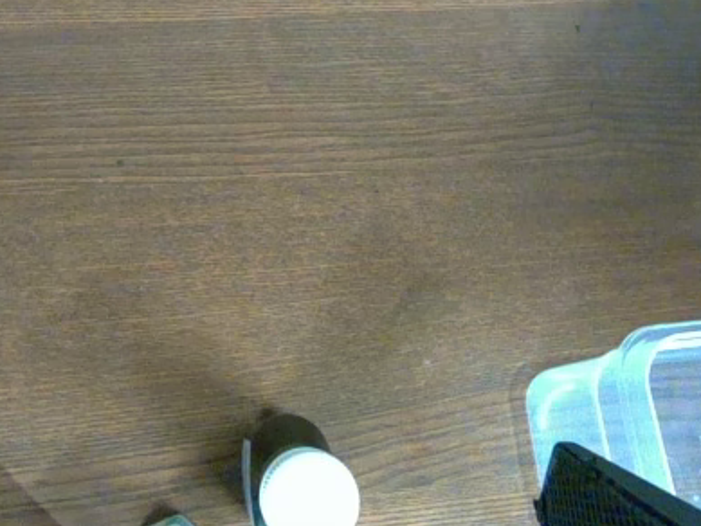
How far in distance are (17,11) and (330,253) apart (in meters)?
0.233

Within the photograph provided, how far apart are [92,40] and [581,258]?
307 millimetres

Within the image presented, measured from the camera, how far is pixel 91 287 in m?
0.286

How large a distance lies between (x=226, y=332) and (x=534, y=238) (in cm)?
18.1

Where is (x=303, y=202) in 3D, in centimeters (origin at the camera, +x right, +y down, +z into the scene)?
(-2.7, -3.3, 32.5)

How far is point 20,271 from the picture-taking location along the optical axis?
281mm

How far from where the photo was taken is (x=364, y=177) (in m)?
0.337

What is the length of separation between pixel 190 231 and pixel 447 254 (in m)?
0.142

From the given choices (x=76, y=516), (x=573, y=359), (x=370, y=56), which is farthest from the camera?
(x=370, y=56)

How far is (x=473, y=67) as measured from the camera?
37.3 cm

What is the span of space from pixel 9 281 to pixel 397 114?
23.5 cm

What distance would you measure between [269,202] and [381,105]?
0.092m

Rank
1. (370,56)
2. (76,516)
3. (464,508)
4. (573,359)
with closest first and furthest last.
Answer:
(76,516)
(464,508)
(573,359)
(370,56)

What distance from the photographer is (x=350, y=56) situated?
1.174 ft

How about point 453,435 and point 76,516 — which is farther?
point 453,435

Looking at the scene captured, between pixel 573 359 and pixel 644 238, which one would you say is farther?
pixel 644 238

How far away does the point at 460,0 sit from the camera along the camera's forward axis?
386 mm

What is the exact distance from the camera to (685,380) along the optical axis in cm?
34.2

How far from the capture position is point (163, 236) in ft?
0.991

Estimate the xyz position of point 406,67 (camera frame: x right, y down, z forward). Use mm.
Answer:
(32, -118, 364)

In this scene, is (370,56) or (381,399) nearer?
(381,399)

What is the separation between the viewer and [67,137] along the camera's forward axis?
30.6cm

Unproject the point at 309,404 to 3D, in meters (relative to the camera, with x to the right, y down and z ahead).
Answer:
(-0.021, 0.071, 0.294)
